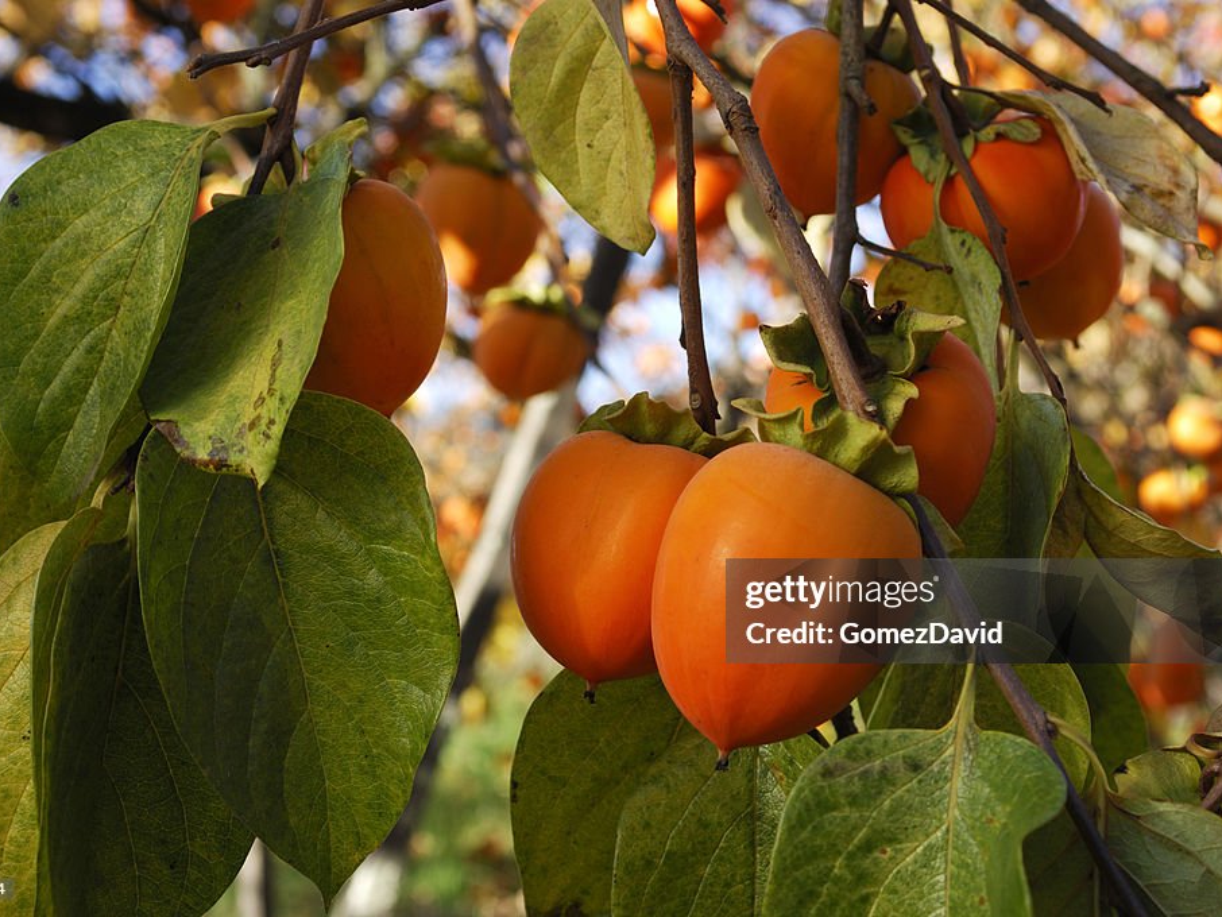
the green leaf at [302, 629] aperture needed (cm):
7
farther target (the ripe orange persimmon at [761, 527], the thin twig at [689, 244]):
thin twig
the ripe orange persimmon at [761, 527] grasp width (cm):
7
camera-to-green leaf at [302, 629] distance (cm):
45
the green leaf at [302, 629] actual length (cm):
12
